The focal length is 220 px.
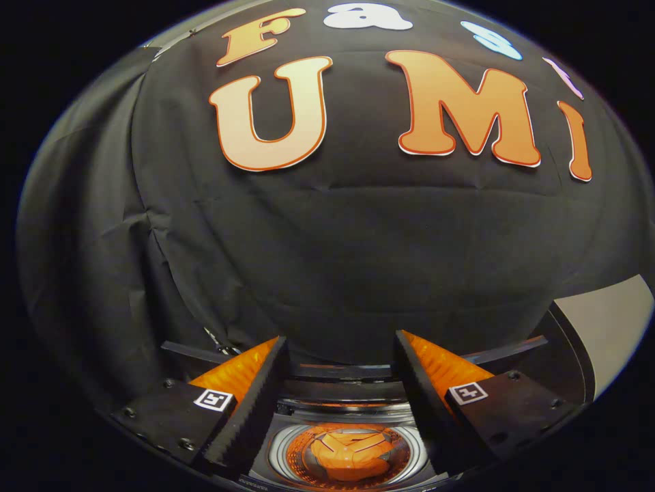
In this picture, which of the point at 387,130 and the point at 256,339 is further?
the point at 256,339

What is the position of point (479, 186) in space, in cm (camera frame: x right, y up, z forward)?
(32.5, 15.4, 38.8)

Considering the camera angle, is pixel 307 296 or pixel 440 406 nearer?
pixel 440 406

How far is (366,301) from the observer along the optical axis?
1.930 feet

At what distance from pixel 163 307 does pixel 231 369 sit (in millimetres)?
695

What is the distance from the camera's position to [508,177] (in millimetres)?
357

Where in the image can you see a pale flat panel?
[608,324]

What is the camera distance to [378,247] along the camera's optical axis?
0.51 metres

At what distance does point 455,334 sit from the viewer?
587 millimetres

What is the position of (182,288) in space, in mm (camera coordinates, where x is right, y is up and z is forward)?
(-473, -152, 605)

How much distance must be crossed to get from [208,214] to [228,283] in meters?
0.27

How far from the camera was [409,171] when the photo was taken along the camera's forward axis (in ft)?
1.35

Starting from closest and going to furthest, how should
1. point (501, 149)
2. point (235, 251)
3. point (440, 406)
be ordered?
1. point (440, 406)
2. point (501, 149)
3. point (235, 251)

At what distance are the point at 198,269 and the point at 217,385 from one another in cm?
66.6

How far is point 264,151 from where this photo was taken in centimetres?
45.6

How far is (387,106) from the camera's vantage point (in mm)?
354

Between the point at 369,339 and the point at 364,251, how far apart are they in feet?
1.21

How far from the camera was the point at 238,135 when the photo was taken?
449 mm
